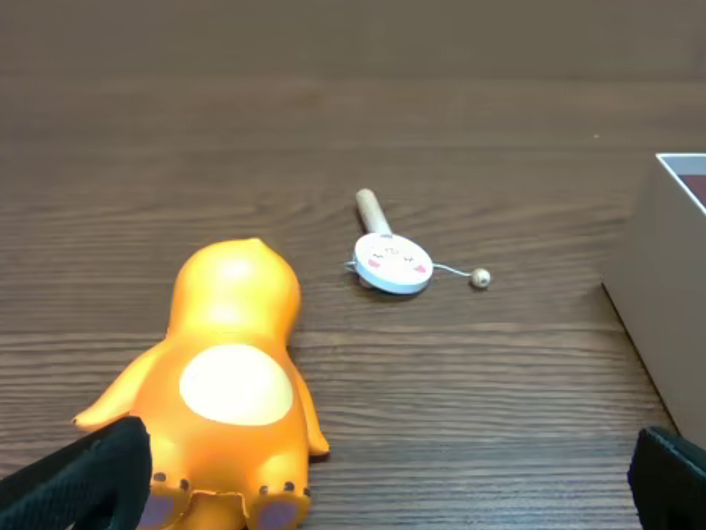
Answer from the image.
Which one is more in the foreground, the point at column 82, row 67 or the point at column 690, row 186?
the point at column 690, row 186

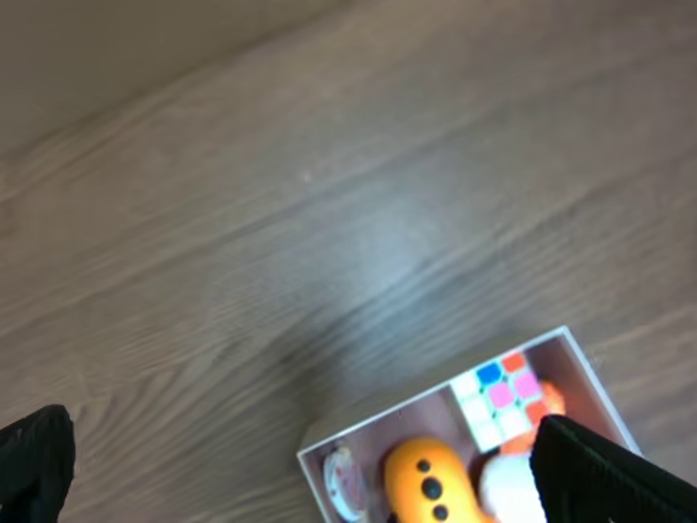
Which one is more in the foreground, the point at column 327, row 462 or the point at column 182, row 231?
the point at column 327, row 462

